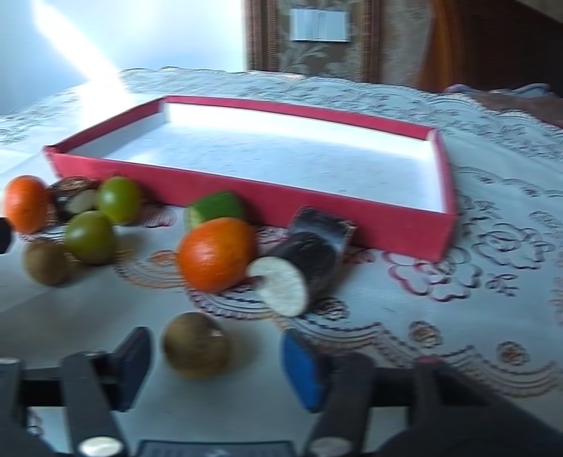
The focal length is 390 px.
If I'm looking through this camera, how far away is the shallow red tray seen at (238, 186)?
24.5cm

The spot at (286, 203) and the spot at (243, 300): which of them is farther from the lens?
the spot at (286, 203)

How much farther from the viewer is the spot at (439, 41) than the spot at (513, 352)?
93.2cm

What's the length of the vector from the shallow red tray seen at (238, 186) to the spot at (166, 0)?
84.9cm

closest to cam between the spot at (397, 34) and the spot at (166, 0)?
the spot at (166, 0)

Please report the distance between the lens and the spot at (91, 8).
77.9cm

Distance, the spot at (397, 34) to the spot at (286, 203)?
114.8cm

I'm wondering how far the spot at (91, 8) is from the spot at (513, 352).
103.9cm

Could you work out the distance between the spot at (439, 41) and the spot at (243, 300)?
124.0cm

